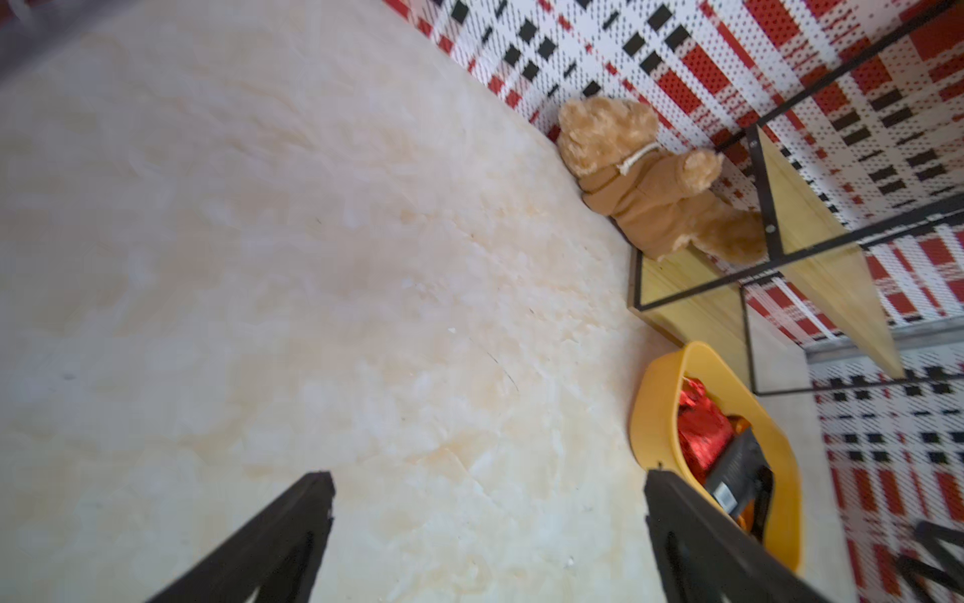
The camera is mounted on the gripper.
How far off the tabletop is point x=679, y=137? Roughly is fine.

~98 millimetres

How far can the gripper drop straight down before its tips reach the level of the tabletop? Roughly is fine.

~184 millimetres

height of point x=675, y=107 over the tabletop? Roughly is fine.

~119 millimetres

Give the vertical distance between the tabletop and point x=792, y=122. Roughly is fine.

~195 millimetres

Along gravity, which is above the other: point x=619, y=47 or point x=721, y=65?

point x=721, y=65

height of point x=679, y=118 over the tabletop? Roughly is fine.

~113 millimetres

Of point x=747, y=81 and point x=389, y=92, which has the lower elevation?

point x=389, y=92

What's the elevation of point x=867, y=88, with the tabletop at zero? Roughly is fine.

~260 millimetres

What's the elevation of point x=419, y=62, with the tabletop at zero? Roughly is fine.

~0 millimetres

